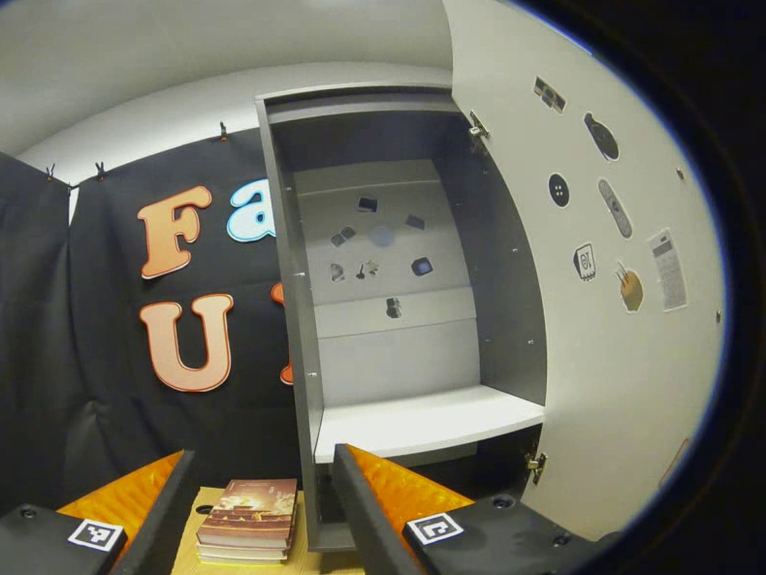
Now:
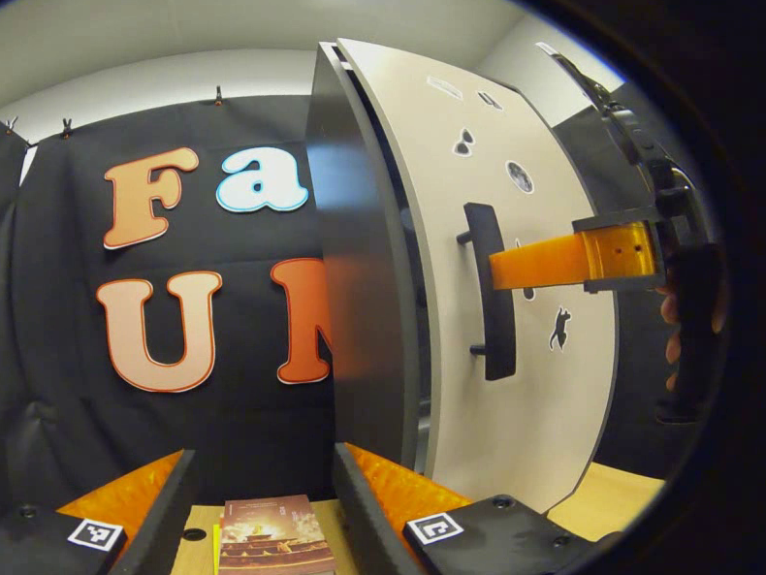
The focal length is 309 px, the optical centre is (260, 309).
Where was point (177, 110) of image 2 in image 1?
[190, 148]
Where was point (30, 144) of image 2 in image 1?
[72, 187]
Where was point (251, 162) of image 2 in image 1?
[254, 195]
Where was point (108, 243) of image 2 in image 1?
[145, 274]
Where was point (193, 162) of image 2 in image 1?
[207, 199]
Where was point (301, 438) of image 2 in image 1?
hidden
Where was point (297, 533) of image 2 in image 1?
[272, 507]
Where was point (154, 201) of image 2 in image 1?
[178, 236]
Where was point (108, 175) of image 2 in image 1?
[140, 215]
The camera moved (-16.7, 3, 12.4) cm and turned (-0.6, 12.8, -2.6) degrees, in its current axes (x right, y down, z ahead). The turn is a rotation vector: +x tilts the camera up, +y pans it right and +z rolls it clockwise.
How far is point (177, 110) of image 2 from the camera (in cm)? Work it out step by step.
In image 1: (190, 148)
Lens distortion: too large to triangulate
Estimated depth ~ 76.0 cm
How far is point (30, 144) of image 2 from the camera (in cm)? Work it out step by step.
In image 1: (72, 187)
Lens distortion: too large to triangulate
Estimated depth ~ 73.0 cm
